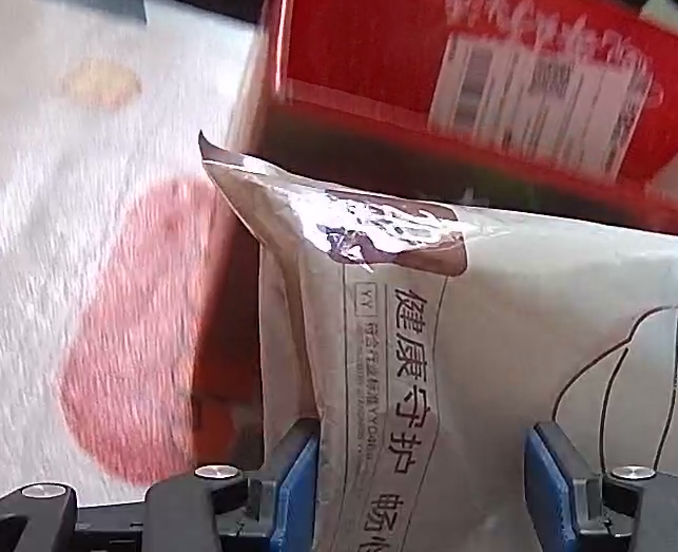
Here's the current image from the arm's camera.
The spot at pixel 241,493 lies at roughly 10.2 cm from the camera.
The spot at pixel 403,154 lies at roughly 21.7 cm from the camera.
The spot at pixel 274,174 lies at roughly 15.4 cm from the camera.
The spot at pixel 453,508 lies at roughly 14.2 cm from the camera.
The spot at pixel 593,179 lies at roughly 22.4 cm from the camera.
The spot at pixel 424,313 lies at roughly 14.3 cm from the camera.
